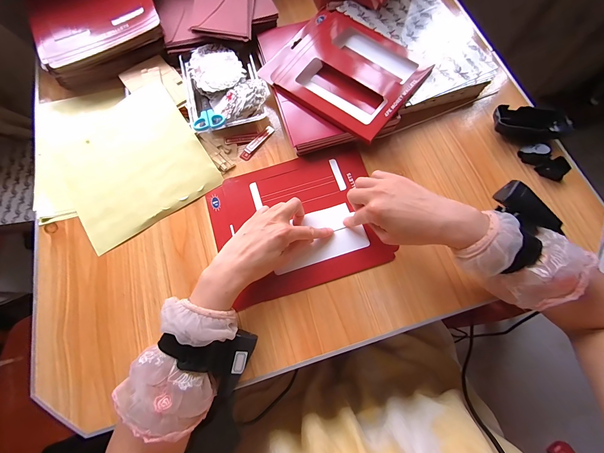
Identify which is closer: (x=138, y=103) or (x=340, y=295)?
(x=340, y=295)

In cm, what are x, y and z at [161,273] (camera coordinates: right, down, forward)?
(-20.3, 6.8, 39.4)

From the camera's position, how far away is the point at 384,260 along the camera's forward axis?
1.292 feet

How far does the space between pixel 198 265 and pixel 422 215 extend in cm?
30.8

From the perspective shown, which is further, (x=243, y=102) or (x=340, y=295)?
(x=243, y=102)

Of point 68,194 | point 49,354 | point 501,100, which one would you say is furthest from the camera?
point 501,100

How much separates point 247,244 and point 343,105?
282 millimetres

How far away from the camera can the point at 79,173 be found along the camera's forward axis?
43.7 cm

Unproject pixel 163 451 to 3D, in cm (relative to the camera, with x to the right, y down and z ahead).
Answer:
(-14.5, 23.5, 28.5)

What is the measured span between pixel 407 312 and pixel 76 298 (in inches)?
18.17

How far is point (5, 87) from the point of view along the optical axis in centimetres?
73.7

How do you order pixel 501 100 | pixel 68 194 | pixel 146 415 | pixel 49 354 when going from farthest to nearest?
pixel 501 100 > pixel 68 194 > pixel 49 354 > pixel 146 415

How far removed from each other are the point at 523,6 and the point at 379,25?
1.205 m

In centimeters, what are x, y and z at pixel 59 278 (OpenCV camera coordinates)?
(-34.9, 7.5, 39.0)

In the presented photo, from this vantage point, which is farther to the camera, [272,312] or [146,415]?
[272,312]

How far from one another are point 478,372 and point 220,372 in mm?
1129

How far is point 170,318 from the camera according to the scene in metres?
0.297

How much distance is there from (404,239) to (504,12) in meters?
1.572

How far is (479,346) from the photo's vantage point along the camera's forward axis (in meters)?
1.036

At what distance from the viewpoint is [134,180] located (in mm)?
426

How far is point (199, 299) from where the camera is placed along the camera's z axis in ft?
1.017

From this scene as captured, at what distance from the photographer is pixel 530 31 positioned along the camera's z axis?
1.201m

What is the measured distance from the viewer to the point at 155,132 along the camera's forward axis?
443 millimetres
